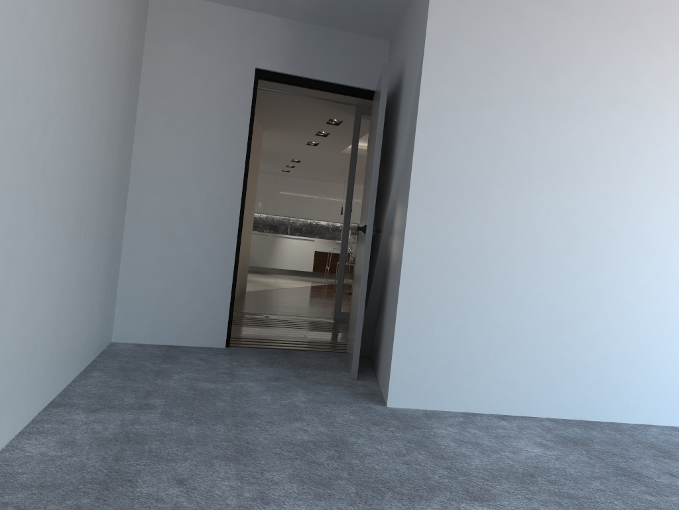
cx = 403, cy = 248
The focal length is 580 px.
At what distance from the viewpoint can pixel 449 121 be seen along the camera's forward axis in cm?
319

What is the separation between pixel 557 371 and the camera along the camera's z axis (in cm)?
329

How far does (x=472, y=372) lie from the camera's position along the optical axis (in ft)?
10.5

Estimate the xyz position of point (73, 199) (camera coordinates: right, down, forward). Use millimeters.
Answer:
(-1494, -224, 2639)

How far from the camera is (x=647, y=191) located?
3359 millimetres

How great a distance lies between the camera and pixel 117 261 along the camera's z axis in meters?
3.98

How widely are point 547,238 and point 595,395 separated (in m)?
0.94

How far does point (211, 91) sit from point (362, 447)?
2.94 metres

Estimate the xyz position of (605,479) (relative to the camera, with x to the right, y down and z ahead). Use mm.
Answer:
(823, 940, 2388)

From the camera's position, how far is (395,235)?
11.9ft

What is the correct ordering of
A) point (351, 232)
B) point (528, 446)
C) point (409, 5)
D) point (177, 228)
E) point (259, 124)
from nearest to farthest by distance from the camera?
1. point (528, 446)
2. point (409, 5)
3. point (177, 228)
4. point (351, 232)
5. point (259, 124)

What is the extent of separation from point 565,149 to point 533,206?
0.37 m

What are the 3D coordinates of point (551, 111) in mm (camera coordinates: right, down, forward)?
(829, -773, 3272)

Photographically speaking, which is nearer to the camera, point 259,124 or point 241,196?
point 241,196

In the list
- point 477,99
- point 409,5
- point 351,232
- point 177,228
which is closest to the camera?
point 477,99

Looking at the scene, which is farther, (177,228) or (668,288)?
(177,228)

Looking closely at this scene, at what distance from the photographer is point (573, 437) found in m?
2.95

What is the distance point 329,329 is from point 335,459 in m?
3.65

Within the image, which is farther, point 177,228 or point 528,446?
point 177,228

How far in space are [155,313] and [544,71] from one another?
308 cm

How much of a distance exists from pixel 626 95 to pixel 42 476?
326 centimetres

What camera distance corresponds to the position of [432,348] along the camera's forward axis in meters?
3.18

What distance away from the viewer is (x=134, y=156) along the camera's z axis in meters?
4.10
